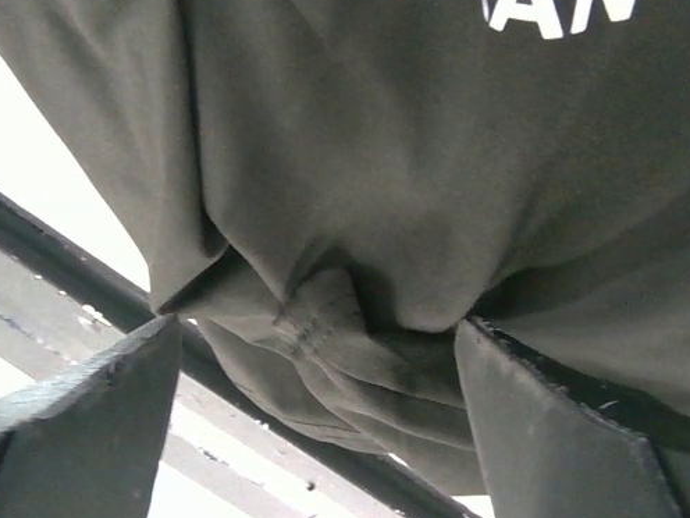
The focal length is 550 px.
How far is the point at <399, 227> from where the picture was taken? Tell me briefly.
Answer:
Depth: 144 mm.
What's the z-distance of the point at <488, 475> from the camera? Tell me briefly.
Answer:
Roughly 119 mm.
Give the depth of the point at <276, 100> relative to the camera. Tell me briefly.
Answer:
Its depth is about 134 mm.
